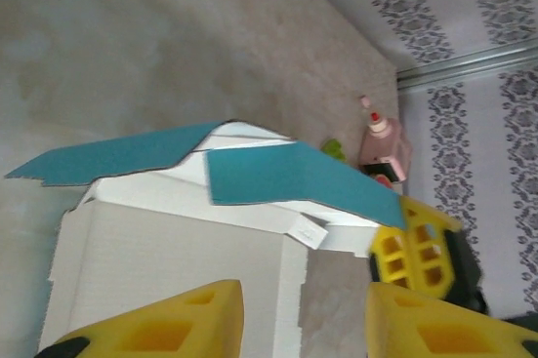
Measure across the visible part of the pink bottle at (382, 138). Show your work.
Physical span ≈ 6.3 cm
Edges: (363, 138), (407, 139)
Apparent span = √((407 − 363)² + (139 − 138)²) = 44 px
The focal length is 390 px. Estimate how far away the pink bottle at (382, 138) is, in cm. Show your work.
Distance = focal length × physical span ÷ apparent span = 390 × 6.3 ÷ 44 = 55.8 cm
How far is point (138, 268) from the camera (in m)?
0.233
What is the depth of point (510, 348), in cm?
6.2
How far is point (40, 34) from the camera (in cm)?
21.7
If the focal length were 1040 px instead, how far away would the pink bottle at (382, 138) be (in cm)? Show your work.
Distance = focal length × physical span ÷ apparent span = 1040 × 6.3 ÷ 44 = 148.9 cm
